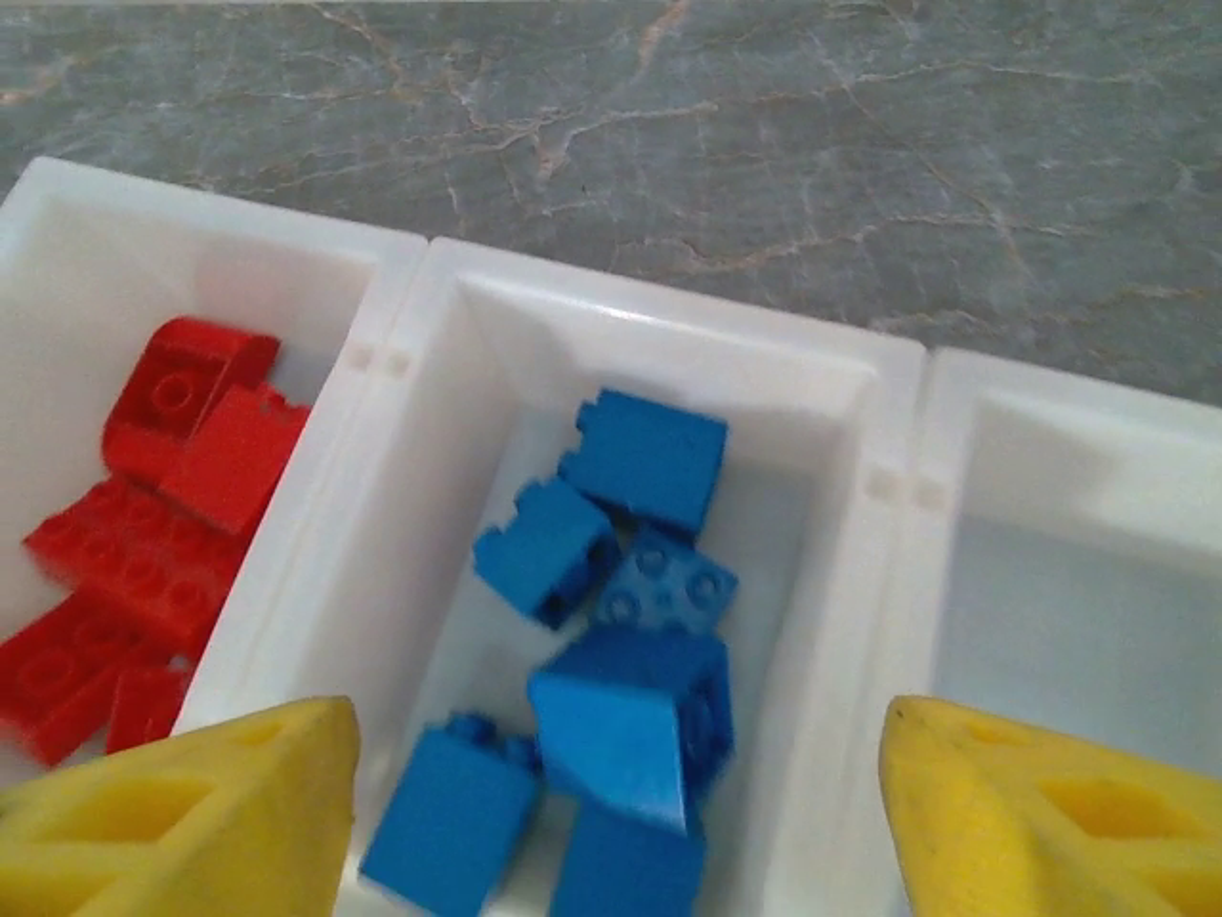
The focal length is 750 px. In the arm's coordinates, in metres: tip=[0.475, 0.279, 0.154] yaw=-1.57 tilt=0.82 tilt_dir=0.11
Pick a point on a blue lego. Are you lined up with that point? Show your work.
Blue lego: pixel (455, 820)
Spot straight below the gripper: (660, 734)
Gap right in the image ≈ -0.051 m
Gap up in the image ≈ -0.020 m
Image right, in the arm's axes = (cos(yaw), sin(yaw)) = (cos(-1.57), sin(-1.57)) = (0.001, -1.000)
Image up, in the arm's axes = (-sin(yaw), cos(yaw)) = (1.000, 0.001)
Move = gap right * image right + gap up * image up = -0.051 * (0.001, -1.000) + (-0.020) * (1.000, 0.001) = (-0.020, 0.051) m
Target = tip + move = (0.475, 0.279) + (-0.020, 0.051) = (0.455, 0.330) m
Distance to move = sqrt((-0.020)^2 + 0.051^2) = 0.055 m
Lined up (within 0.02 m)? 0.055 >= 0.02, so no
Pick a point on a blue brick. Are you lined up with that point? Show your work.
Blue brick: pixel (558, 549)
Spot straight below the gripper: (660, 734)
Gap right in the image ≈ -0.025 m
Gap up in the image ≈ 0.044 m
Image right, in the arm's axes = (cos(yaw), sin(yaw)) = (cos(-1.57), sin(-1.57)) = (0.001, -1.000)
Image up, in the arm's axes = (-sin(yaw), cos(yaw)) = (1.000, 0.001)
Move = gap right * image right + gap up * image up = -0.025 * (0.001, -1.000) + 0.044 * (1.000, 0.001) = (0.044, 0.025) m
Target = tip + move = (0.475, 0.279) + (0.044, 0.025) = (0.519, 0.304) m
Distance to move = sqrt(0.044^2 + 0.025^2) = 0.051 m
Lined up (within 0.02 m)? 0.051 >= 0.02, so no
